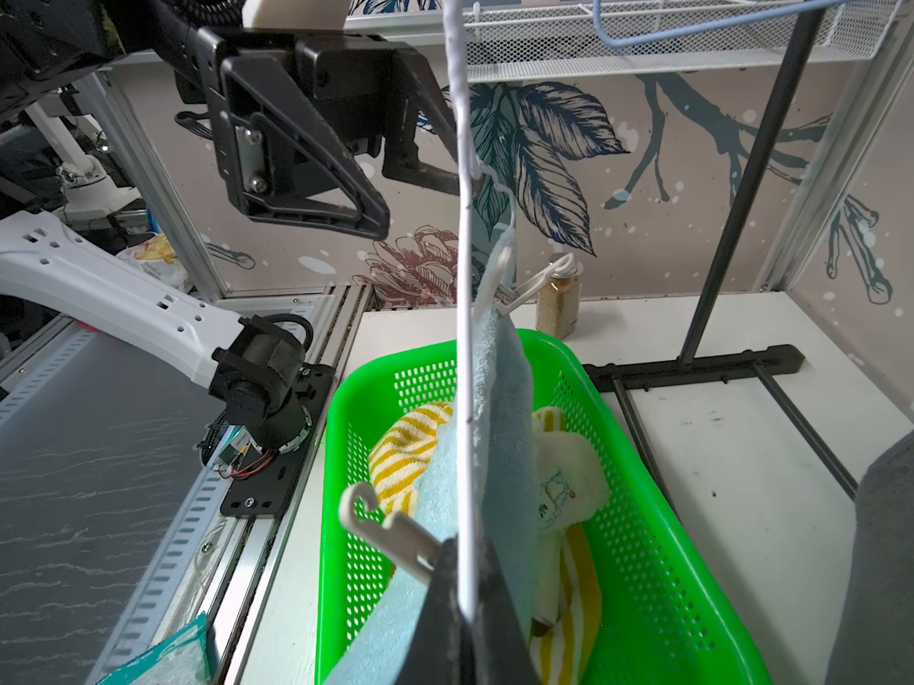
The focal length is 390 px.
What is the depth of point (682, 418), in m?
0.473
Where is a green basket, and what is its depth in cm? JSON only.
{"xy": [673, 633], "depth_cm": 28.2}
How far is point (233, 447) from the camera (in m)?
0.472
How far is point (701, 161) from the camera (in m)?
0.584
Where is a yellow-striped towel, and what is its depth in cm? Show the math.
Position in the image: (399, 460)
Edge pixels: (382, 508), (421, 406)
Size in the image = sqrt((421 - 382)^2 + (508 - 406)^2) = 109 px
Actual size ≈ 11.0 cm
Distance = focal length * actual size / size in the image = 390 * 11.0 / 109 = 39.4 cm
